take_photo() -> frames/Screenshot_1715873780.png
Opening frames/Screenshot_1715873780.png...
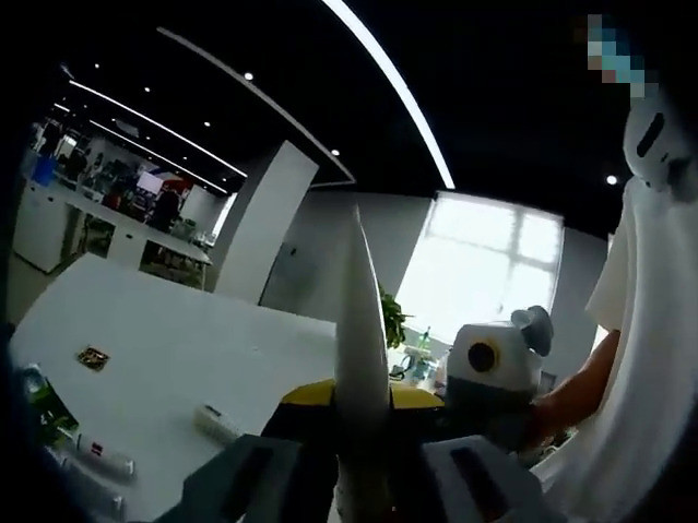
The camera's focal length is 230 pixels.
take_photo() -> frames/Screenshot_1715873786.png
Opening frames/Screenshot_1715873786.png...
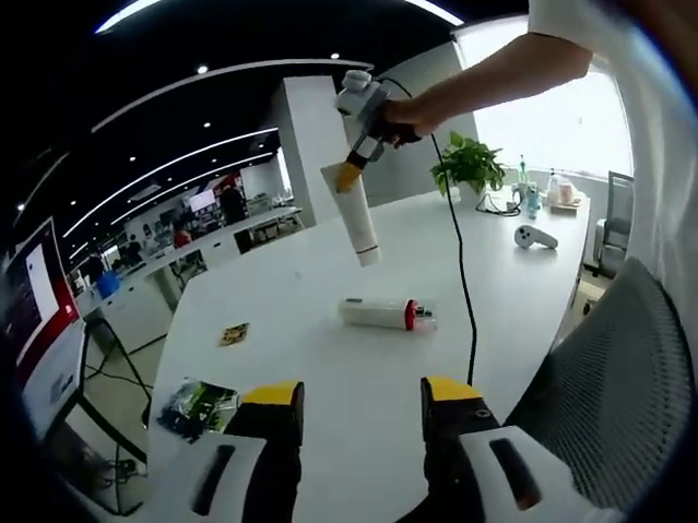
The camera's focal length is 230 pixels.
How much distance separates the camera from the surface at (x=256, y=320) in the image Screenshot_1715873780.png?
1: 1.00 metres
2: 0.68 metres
1
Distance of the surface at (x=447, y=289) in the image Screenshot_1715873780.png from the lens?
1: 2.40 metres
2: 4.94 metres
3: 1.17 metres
1
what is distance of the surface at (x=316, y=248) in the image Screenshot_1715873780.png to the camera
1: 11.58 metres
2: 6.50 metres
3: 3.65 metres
3
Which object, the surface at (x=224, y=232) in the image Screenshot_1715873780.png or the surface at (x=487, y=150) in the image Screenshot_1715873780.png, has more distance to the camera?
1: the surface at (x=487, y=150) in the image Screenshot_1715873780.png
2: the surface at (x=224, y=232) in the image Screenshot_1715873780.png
2
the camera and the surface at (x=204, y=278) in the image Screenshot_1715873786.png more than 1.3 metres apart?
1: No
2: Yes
1
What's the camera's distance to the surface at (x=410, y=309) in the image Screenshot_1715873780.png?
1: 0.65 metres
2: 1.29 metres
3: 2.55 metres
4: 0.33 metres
3
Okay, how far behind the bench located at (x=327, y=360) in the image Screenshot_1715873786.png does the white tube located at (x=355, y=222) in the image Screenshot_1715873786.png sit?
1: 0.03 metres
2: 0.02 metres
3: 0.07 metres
3
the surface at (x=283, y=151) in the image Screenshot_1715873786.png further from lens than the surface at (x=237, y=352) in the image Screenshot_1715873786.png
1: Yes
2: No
1
